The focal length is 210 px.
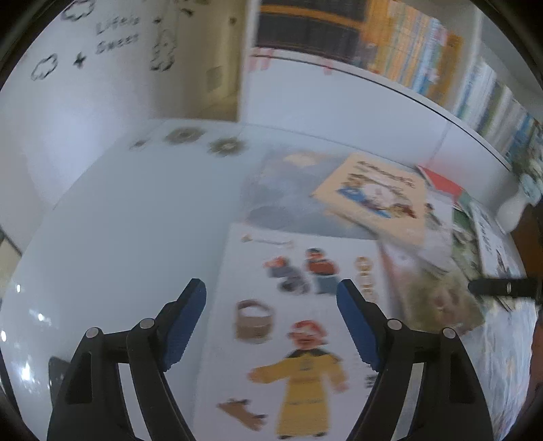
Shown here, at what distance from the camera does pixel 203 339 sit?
153 millimetres

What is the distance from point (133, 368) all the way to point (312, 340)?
0.140 meters

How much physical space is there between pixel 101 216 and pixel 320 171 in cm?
35.3

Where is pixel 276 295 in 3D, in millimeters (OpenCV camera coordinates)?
(7, 60, 177)

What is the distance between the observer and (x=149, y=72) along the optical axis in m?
1.113

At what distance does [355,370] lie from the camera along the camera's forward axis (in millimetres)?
135

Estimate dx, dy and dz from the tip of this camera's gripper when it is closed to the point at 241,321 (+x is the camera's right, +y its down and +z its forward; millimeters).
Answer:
(-23, 42, 28)

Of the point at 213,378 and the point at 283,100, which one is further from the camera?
the point at 283,100

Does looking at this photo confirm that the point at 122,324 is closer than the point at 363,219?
Yes

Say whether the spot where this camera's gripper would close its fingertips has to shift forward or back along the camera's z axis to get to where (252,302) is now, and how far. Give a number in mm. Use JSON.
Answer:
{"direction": "forward", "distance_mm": 40}

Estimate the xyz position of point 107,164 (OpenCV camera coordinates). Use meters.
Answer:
(-0.321, -0.125, 0.309)

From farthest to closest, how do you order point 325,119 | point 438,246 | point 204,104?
point 204,104 → point 325,119 → point 438,246

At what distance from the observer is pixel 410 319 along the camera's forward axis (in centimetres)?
17.2

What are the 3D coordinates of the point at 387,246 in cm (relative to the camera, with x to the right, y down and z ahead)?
(15.2, 2.4, 23.7)

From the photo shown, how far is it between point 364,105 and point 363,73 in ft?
0.239

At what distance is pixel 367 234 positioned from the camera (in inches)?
9.74

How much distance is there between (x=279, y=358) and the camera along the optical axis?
139 mm

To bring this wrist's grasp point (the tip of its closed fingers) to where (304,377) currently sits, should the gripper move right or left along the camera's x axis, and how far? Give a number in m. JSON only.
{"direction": "right", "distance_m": 0.027}

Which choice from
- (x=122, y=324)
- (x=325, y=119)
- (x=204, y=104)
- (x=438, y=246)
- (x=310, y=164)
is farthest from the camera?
(x=204, y=104)

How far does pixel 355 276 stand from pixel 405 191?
217 millimetres

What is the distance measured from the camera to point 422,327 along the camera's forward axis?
165 millimetres

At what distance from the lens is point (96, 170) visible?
294 millimetres

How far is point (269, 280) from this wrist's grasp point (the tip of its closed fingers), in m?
0.059

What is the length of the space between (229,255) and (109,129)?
147.0cm

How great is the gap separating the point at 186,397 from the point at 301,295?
0.451 ft

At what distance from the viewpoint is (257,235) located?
0.739 ft

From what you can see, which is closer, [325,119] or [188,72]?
[325,119]
